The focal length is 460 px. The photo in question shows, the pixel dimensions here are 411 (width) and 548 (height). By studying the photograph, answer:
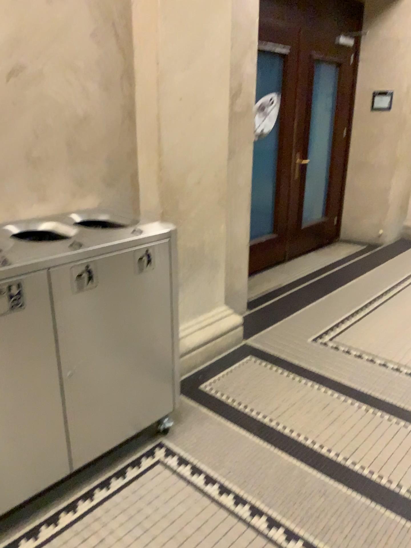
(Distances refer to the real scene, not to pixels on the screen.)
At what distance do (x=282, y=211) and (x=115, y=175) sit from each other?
2570 mm

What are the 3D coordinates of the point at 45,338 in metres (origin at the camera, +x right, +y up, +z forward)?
(-0.55, -0.22, 1.56)

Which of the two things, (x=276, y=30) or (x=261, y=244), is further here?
(x=261, y=244)

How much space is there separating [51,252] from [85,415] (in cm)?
65

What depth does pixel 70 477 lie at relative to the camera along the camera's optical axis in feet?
6.28

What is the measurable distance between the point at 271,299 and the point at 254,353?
0.93 meters

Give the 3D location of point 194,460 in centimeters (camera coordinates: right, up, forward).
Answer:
(-5, -83, 202)

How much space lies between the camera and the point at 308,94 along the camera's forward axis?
4535 millimetres

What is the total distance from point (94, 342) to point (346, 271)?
10.7 ft

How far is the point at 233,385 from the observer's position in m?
2.60

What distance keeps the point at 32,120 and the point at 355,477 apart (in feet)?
6.71

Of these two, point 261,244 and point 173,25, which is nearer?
point 173,25

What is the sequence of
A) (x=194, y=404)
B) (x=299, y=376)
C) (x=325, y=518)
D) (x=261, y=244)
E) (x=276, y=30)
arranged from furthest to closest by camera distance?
(x=261, y=244) → (x=276, y=30) → (x=299, y=376) → (x=194, y=404) → (x=325, y=518)

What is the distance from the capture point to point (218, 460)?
6.64 feet

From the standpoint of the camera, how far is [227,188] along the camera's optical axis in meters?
3.05

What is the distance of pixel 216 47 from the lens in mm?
2430

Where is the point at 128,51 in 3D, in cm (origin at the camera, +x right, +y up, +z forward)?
(-38, 108, 223)

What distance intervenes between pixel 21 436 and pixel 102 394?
0.34 meters

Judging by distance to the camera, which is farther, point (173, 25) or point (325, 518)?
point (173, 25)

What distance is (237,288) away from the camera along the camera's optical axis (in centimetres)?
341

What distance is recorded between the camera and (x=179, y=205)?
248 centimetres

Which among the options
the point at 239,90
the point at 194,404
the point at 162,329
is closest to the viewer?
the point at 162,329

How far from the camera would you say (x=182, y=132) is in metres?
2.38
